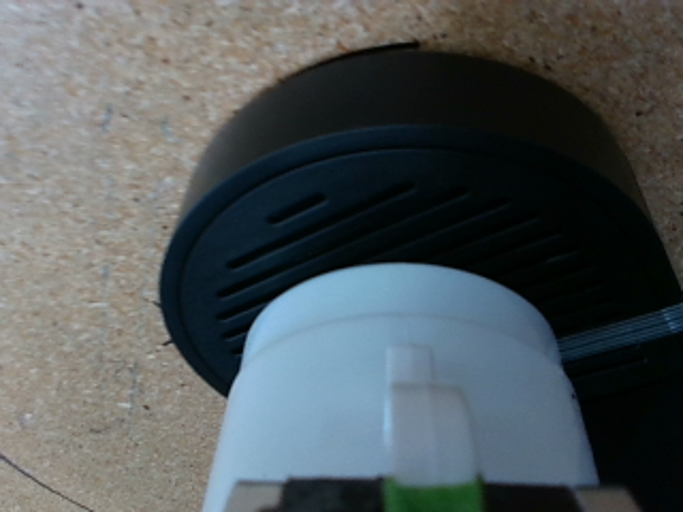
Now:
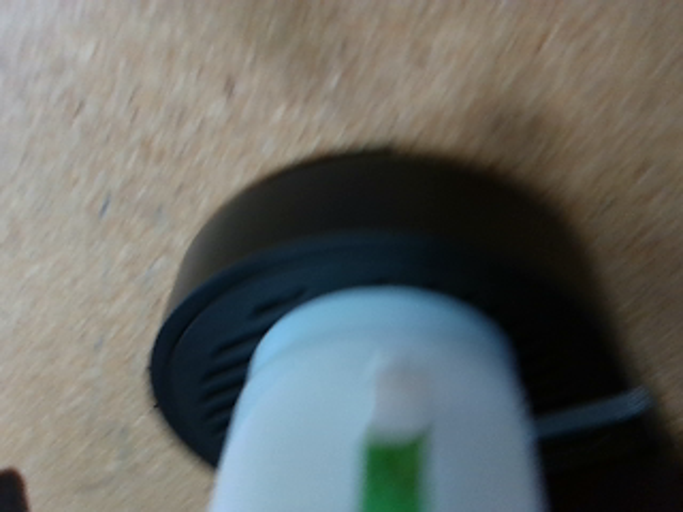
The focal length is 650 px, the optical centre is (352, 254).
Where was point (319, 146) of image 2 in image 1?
[340, 40]
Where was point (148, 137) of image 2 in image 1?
[152, 36]
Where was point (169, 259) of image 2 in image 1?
[177, 178]
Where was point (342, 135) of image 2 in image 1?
[364, 28]
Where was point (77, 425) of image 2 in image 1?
[85, 363]
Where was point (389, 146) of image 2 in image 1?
[415, 41]
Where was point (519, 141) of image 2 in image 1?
[556, 32]
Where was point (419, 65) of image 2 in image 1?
out of view
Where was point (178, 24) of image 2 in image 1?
out of view
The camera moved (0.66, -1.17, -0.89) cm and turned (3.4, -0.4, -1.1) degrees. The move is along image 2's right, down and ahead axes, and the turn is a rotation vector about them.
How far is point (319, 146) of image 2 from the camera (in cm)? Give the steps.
In image 1: (340, 40)
Lens distortion: small
Corrected for the turn = (340, 40) rotated by (-3.4, 0.4, 1.1) degrees = (348, 82)
Shift in y = 82 - 146 = -64 px
Pixels from centre = 82 - 254 = -172 px
Depth = (focal length · move down - pixels from centre · move ahead) / shift = (650 · (-1.17) - (-172) · (-0.89)) / (-64) = (-760.5 - 153.08) / (-64) = -913.58 / (-64) = 14.3 cm
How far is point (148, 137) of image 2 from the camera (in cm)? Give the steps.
In image 1: (152, 36)
Lens distortion: small
Corrected for the turn = (152, 36) rotated by (-3.4, 0.4, 1.1) degrees = (164, 75)
Shift in y = 75 - 137 = -62 px
Pixels from centre = 75 - 254 = -179 px
Depth = (focal length · move down - pixels from centre · move ahead) / shift = (650 · (-1.17) - (-179) · (-0.89)) / (-62) = (-760.5 - 159.31) / (-62) = -919.81 / (-62) = 14.8 cm
